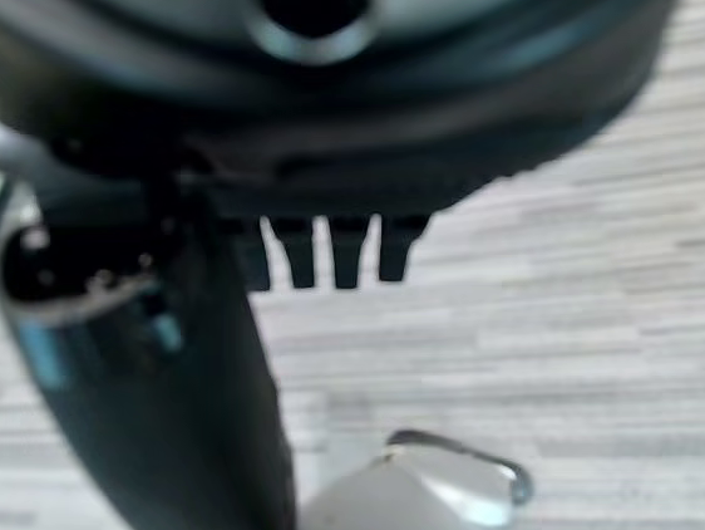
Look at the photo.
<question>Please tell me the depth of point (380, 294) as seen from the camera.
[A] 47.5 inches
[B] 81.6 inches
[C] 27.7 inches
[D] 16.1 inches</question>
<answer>C</answer>
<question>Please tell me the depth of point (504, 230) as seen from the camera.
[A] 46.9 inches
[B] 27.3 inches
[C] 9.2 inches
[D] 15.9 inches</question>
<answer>B</answer>
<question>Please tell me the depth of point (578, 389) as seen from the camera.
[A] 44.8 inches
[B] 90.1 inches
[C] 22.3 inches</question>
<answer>C</answer>
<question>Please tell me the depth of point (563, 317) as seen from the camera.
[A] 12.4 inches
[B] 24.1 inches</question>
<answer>B</answer>
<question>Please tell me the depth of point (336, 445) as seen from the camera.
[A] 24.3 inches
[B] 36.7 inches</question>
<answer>A</answer>
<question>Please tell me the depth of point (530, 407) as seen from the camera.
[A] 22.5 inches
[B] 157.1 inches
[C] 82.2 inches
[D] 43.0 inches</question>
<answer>A</answer>
